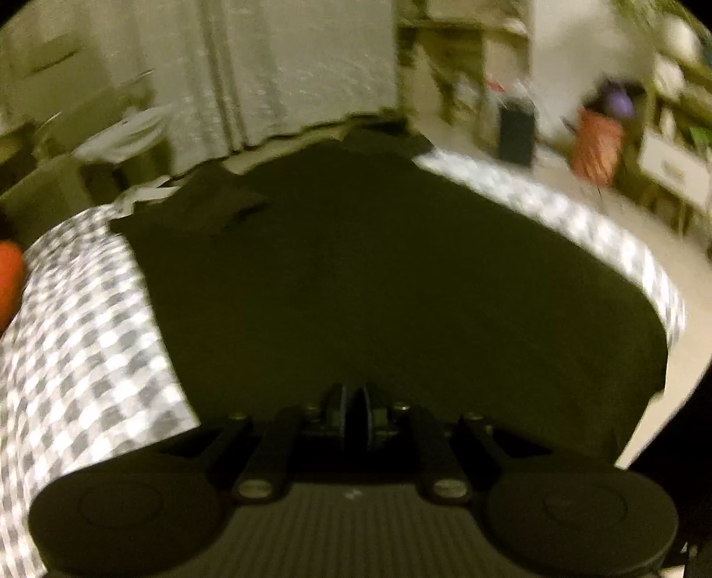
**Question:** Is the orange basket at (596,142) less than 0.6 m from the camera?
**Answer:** no

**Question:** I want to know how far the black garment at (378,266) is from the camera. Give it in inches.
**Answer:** Relative to the camera, the black garment at (378,266) sits at a depth of 9.7 in.

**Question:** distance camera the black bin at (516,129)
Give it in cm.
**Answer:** The range from the camera to the black bin at (516,129) is 120.8 cm.

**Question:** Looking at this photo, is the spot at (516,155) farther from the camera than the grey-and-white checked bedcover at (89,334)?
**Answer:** yes

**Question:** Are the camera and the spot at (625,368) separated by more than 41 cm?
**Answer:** no

